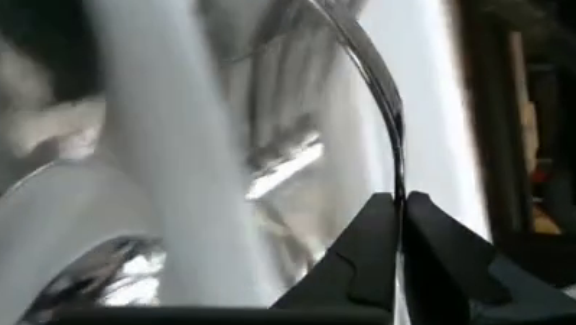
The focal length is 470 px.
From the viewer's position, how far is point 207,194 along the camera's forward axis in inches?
4.34

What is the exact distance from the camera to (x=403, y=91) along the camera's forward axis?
0.659 ft

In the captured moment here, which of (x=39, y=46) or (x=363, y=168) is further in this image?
(x=363, y=168)

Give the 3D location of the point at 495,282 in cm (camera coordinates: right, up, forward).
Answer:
(2.9, -1.6, 6.2)

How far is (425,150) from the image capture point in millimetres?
208

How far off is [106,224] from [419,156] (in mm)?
149

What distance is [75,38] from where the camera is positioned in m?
0.093

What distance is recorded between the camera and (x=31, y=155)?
0.294 feet

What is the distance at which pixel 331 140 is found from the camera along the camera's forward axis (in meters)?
0.153

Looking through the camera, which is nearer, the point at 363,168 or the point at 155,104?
the point at 155,104

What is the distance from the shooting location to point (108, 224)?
99 millimetres

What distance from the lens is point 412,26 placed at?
186mm

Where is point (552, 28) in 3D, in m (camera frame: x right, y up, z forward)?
(0.182, 0.092, 0.298)

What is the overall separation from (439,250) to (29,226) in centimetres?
7.1

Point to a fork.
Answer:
(358, 29)

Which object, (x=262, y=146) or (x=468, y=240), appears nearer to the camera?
(x=468, y=240)

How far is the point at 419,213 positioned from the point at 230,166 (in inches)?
1.68

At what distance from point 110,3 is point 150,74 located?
16 mm
